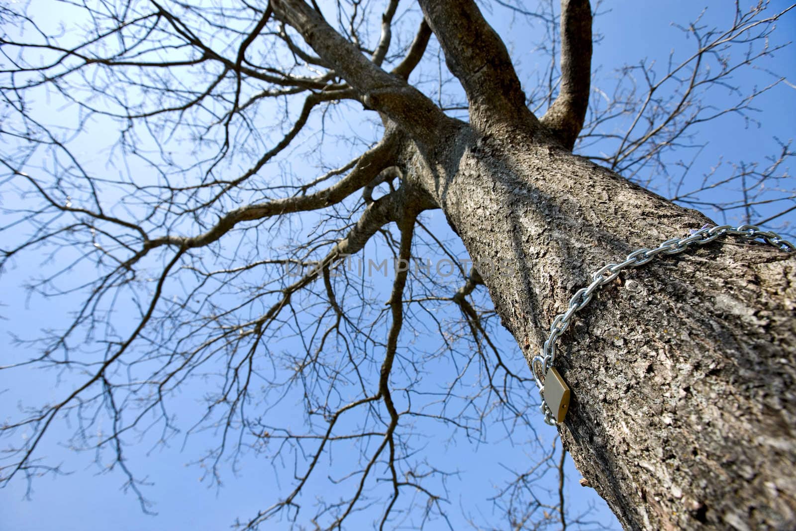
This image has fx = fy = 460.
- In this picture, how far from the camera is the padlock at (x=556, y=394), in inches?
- Approx. 16.7in.
